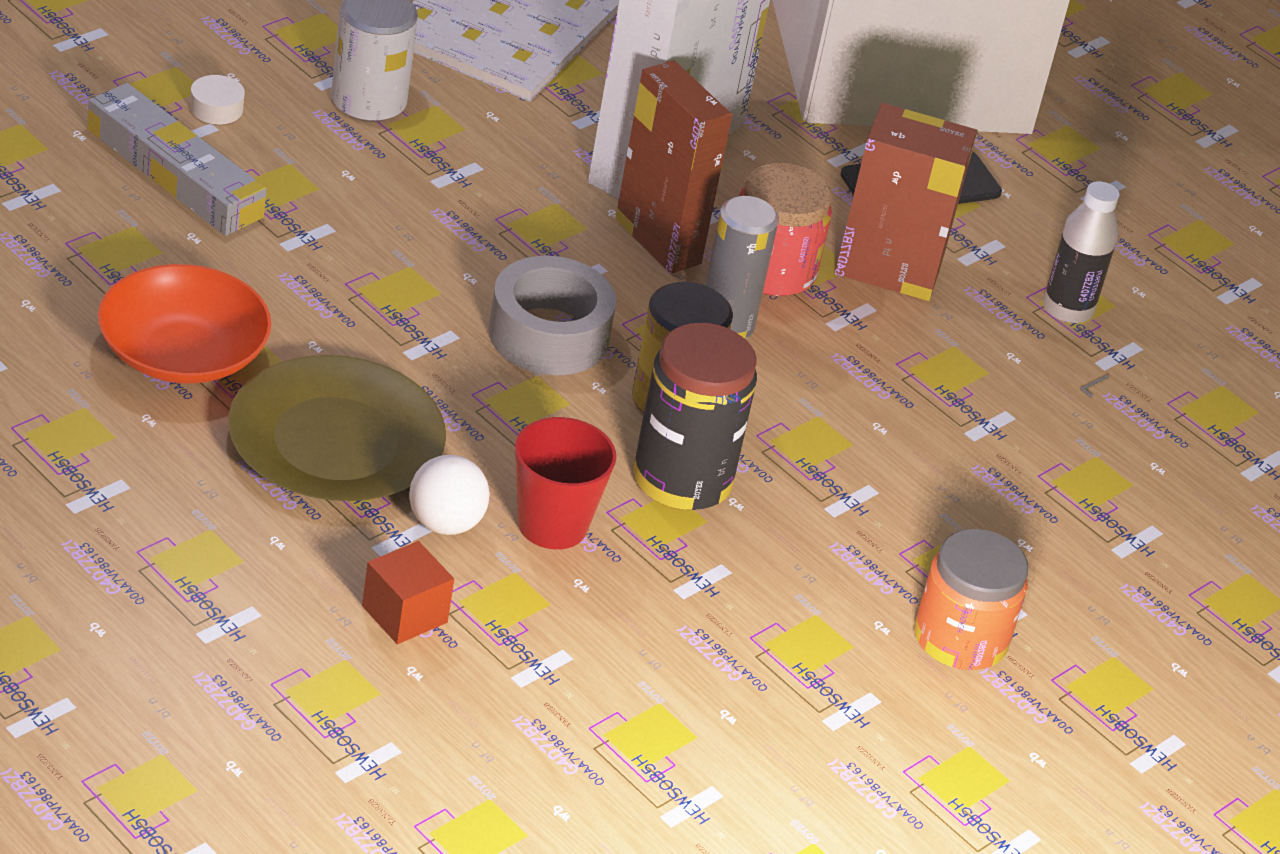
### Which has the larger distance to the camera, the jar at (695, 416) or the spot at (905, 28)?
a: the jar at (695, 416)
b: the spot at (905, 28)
b

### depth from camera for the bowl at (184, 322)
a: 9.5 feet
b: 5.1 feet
a

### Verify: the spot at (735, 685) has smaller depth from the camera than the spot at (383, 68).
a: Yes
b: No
a

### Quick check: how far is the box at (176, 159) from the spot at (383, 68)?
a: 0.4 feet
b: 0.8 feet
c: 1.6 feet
b

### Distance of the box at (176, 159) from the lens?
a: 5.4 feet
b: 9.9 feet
b

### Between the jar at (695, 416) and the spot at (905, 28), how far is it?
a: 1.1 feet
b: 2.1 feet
b

